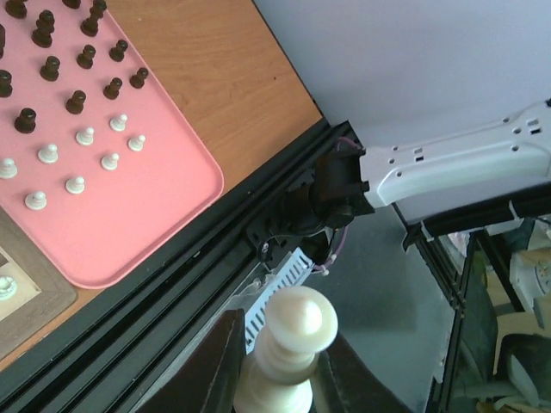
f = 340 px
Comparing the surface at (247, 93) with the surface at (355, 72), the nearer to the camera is the surface at (247, 93).
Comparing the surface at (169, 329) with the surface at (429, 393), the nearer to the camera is the surface at (169, 329).
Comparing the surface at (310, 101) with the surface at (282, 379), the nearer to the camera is the surface at (282, 379).
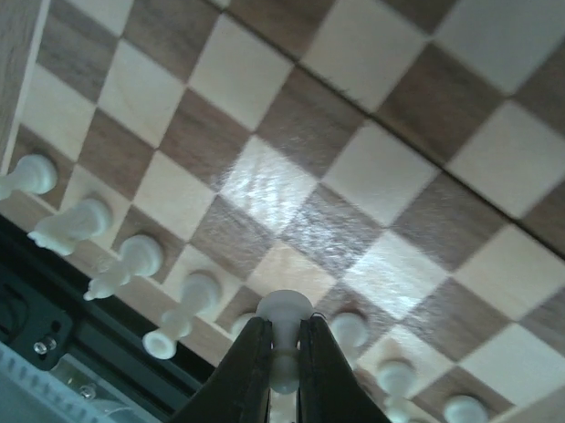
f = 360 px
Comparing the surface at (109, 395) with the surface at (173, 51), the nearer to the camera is the surface at (173, 51).
